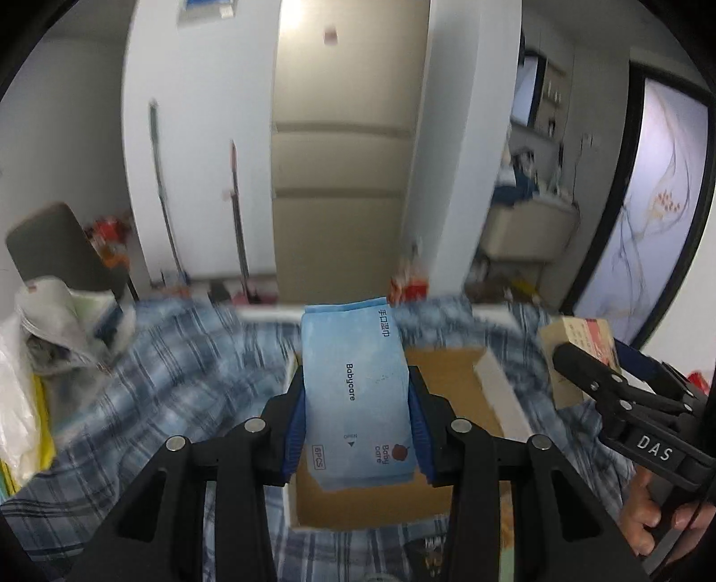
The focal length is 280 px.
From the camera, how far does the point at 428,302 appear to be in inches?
17.89

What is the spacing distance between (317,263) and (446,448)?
110.7 cm

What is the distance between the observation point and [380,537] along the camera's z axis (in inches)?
6.81

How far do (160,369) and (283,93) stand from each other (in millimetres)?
881

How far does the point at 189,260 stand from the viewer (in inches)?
58.19

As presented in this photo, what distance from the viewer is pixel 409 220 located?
1.608 meters

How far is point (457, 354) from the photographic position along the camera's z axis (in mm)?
319

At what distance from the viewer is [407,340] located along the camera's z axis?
359 mm

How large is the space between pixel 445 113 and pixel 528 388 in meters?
1.286

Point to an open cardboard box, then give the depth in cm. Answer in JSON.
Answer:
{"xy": [452, 371], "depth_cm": 33.3}

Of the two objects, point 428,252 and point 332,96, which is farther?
point 428,252

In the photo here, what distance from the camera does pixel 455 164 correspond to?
107.1 centimetres

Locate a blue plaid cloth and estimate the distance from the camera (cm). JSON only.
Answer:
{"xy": [179, 358], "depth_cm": 26.9}

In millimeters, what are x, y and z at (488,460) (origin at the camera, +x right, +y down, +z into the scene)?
(33, 41, 56)

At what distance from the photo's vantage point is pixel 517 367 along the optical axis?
33.5cm

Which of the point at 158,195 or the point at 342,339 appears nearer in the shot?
the point at 342,339

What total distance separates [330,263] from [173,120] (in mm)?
1166

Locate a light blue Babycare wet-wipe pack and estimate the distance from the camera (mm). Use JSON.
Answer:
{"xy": [356, 385], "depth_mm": 103}

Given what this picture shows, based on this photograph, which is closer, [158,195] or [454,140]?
[454,140]

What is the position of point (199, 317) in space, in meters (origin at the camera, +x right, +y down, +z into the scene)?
(-0.218, 0.021, 0.334)
